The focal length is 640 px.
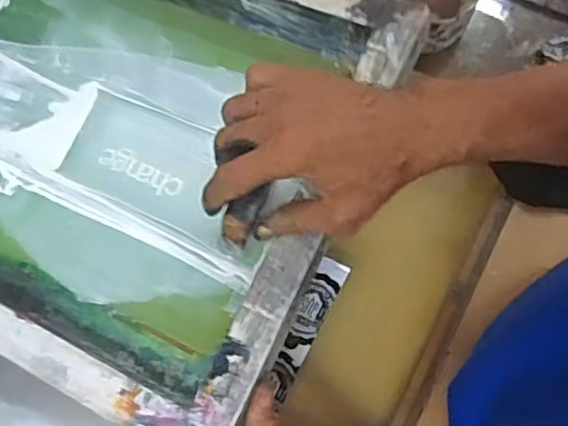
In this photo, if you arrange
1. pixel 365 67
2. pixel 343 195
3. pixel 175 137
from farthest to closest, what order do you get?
pixel 175 137 → pixel 365 67 → pixel 343 195

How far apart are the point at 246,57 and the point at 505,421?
0.349 meters

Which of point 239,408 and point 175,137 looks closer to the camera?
point 239,408

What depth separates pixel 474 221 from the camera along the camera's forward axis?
1.879 ft

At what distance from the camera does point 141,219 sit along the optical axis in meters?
0.501

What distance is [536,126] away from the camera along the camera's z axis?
38.8 cm

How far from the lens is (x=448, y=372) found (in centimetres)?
52.8

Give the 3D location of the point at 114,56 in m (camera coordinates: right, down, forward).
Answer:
(-0.147, -0.133, 0.564)

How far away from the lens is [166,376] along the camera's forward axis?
44.8 centimetres

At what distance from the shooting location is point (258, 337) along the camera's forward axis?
415 mm

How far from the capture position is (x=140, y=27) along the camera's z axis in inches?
22.57

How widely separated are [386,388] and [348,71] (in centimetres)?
26.2

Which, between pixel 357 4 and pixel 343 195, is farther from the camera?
pixel 357 4

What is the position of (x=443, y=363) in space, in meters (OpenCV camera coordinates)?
(0.133, 0.126, 0.531)

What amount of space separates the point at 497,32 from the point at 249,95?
0.339 metres

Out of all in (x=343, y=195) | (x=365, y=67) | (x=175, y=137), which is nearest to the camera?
(x=343, y=195)

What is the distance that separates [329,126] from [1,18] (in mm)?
382

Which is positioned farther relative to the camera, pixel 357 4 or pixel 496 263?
pixel 496 263

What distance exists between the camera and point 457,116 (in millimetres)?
389

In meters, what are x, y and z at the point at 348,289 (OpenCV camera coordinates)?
(0.055, 0.068, 0.552)

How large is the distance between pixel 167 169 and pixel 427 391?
279 mm

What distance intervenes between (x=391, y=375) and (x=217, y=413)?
19.3 centimetres

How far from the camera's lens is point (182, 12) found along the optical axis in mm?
572
